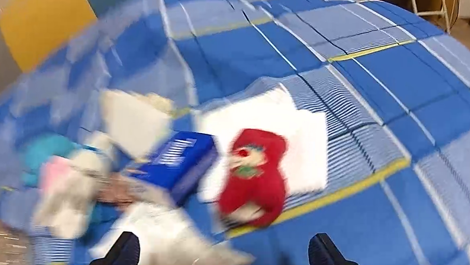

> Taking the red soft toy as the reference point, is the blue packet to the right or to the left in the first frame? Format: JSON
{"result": "left"}
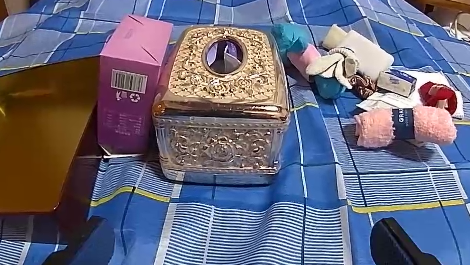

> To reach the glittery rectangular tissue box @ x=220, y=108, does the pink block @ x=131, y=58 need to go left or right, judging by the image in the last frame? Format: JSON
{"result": "right"}
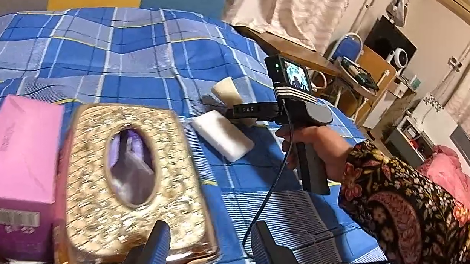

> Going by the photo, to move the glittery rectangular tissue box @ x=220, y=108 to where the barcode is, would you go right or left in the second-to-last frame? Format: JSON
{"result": "left"}
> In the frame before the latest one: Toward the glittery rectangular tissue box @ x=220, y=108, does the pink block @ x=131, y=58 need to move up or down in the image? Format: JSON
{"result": "down"}
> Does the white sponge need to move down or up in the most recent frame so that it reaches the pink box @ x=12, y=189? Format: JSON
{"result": "down"}
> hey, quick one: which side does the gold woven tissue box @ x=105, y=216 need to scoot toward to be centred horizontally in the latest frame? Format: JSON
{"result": "right"}
